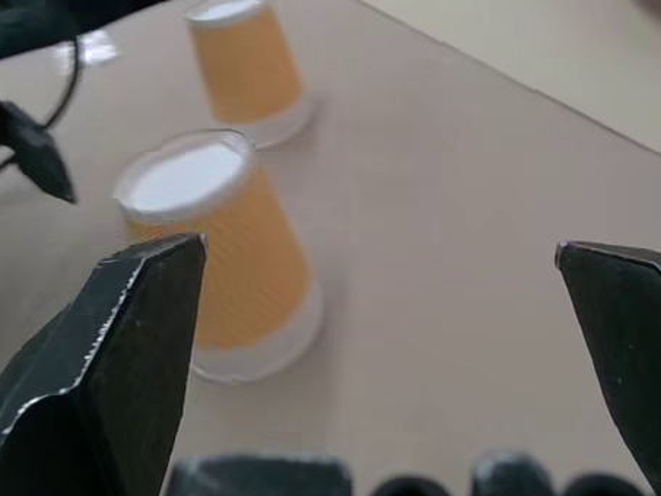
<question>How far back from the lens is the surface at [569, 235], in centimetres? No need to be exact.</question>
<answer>about 26 centimetres</answer>
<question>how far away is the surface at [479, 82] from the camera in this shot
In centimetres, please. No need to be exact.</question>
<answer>about 39 centimetres</answer>
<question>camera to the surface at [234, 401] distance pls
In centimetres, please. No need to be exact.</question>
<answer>about 23 centimetres</answer>
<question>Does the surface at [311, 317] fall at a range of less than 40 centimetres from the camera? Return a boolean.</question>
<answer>true</answer>
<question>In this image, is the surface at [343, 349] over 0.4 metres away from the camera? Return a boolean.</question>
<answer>false</answer>
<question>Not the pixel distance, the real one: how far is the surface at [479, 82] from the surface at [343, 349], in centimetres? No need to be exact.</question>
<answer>about 23 centimetres</answer>
